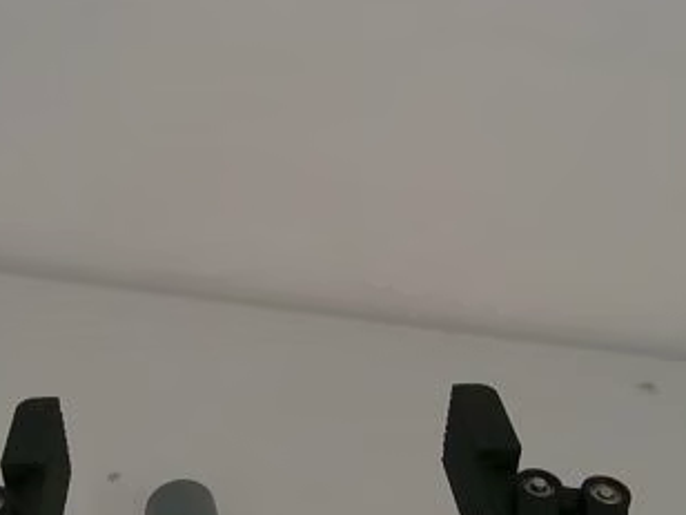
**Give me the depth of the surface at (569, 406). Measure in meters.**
Its depth is about 0.435 meters.

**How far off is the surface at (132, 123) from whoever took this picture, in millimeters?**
It's 441 millimeters away.

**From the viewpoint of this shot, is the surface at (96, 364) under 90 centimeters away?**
yes

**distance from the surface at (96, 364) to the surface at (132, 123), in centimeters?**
12.3 centimeters

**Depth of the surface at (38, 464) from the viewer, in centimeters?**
Maybe 14.6 centimeters.

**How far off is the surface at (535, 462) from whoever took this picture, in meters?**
It's 0.396 meters away.

